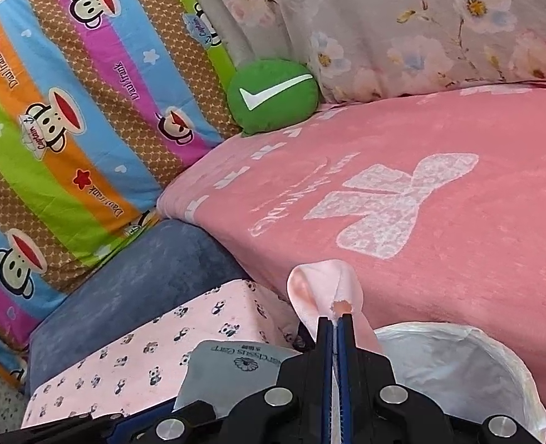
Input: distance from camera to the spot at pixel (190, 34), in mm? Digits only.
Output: 1163
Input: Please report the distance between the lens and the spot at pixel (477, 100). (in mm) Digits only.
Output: 678
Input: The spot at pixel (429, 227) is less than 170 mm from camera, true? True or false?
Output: false
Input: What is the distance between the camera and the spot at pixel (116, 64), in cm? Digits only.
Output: 101.5
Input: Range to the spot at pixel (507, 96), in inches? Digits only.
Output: 24.6
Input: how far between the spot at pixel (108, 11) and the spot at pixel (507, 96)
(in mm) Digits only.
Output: 1269
